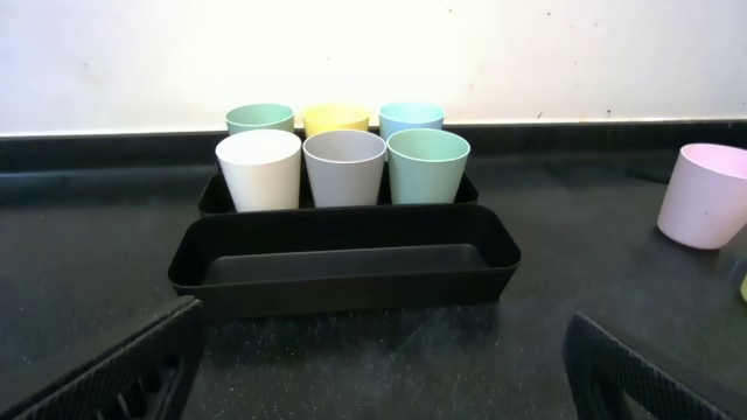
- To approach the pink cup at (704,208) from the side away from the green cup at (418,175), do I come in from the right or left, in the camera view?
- right
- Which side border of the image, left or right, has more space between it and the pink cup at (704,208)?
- left
